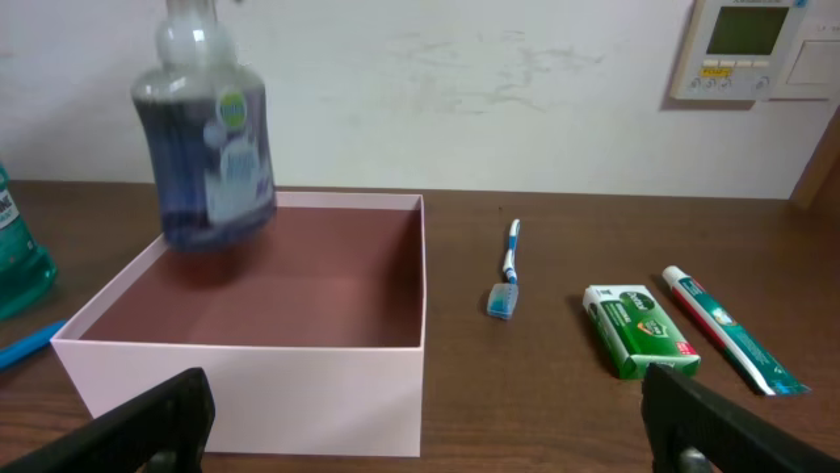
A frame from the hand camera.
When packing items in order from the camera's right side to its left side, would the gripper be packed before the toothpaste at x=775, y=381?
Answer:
no
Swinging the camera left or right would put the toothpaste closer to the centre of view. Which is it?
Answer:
right
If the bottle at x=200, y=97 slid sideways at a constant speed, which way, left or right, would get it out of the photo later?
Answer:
right
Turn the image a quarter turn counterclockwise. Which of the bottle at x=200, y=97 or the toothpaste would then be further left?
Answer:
the bottle
